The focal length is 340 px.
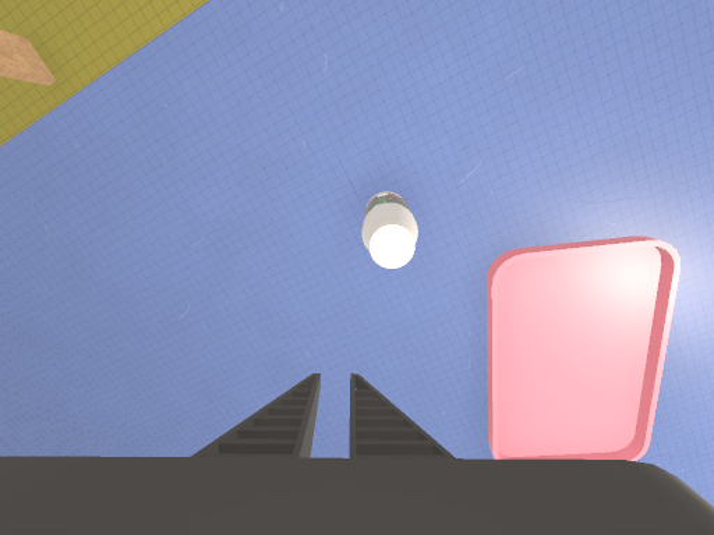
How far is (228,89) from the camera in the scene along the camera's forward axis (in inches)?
12.71

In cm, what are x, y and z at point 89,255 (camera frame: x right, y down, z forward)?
(-30.2, -1.3, 38.5)

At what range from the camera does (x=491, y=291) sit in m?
0.354

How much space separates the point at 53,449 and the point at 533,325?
2.182ft

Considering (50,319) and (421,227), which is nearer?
(421,227)

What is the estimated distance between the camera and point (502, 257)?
35.2 centimetres

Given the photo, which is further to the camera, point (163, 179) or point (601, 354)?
point (601, 354)

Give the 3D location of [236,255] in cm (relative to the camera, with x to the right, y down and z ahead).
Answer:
(-13.3, -1.3, 37.6)

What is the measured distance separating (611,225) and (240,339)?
422 mm

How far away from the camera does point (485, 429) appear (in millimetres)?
432

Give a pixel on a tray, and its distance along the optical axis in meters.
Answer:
(578,347), 0.385 meters

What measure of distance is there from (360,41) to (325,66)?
0.122 feet

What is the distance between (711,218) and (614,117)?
14.6cm

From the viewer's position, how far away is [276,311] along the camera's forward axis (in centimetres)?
39.5

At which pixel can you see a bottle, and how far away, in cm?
(391,234), 22.1 cm

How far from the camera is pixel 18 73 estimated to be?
912 millimetres

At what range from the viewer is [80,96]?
33.2 cm

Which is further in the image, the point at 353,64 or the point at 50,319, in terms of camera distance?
the point at 50,319

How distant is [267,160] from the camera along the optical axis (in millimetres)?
342
